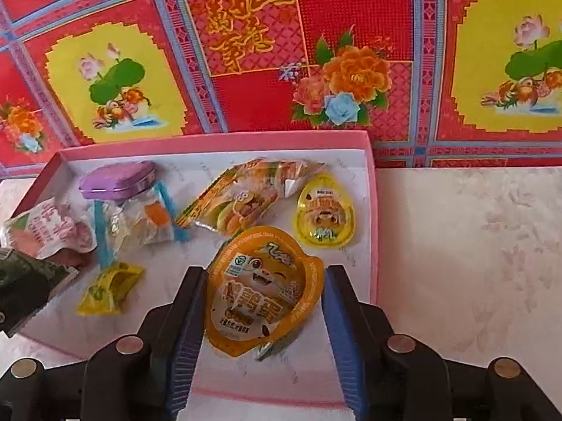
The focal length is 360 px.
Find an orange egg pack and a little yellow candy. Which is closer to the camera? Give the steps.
Orange egg pack: pixel (265, 297), depth ~ 11.2 cm
Little yellow candy: pixel (111, 288), depth ~ 20.3 cm
Comparison: 11.2 < 20.3
Closer: orange egg pack
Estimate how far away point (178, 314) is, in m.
0.085
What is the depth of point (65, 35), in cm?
21.7
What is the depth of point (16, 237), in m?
0.221
